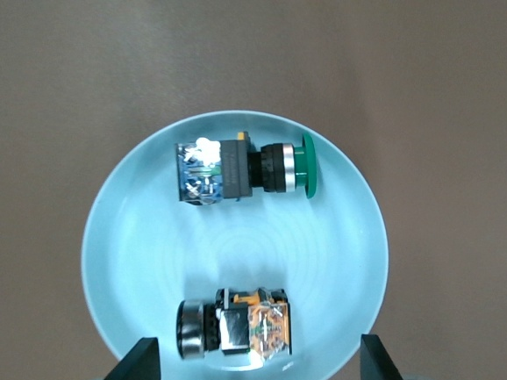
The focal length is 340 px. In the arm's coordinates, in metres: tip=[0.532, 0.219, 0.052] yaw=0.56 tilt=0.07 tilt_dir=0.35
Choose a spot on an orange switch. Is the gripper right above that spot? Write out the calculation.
Orange switch: pixel (242, 322)
Where the gripper would land: (262, 314)
Error right in the picture ≈ -0.012 m
Error up in the picture ≈ -0.003 m
Picture right, in the arm's axes = (cos(yaw), sin(yaw)) = (cos(0.56), sin(0.56)) = (0.847, 0.531)
Picture up, in the arm's axes = (-sin(yaw), cos(yaw)) = (-0.531, 0.847)
Move = error right × picture right + error up × picture up = -0.012 × (0.847, 0.531) + (-0.003) × (-0.531, 0.847) = (-0.009, -0.009) m
New position = tip + move = (0.532, 0.219) + (-0.009, -0.009) = (0.523, 0.210) m
Length of the move = √((-0.009)² + (-0.009)²) = 0.013 m
Lined up (within 0.02 m)? 0.013 < 0.02, so yes
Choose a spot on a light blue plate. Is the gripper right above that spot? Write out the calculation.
Light blue plate: pixel (145, 263)
Where the gripper would land: (262, 314)
Error right in the picture ≈ -0.074 m
Error up in the picture ≈ 0.026 m
Picture right, in the arm's axes = (cos(yaw), sin(yaw)) = (cos(0.56), sin(0.56)) = (0.847, 0.531)
Picture up, in the arm's axes = (-sin(yaw), cos(yaw)) = (-0.531, 0.847)
Move = error right × picture right + error up × picture up = -0.074 × (0.847, 0.531) + 0.026 × (-0.531, 0.847) = (-0.076, -0.017) m
New position = tip + move = (0.532, 0.219) + (-0.076, -0.017) = (0.456, 0.202) m
Length of the move = √((-0.076)² + (-0.017)²) = 0.078 m
Lined up (within 0.02 m)? 0.078 ≥ 0.02, so no
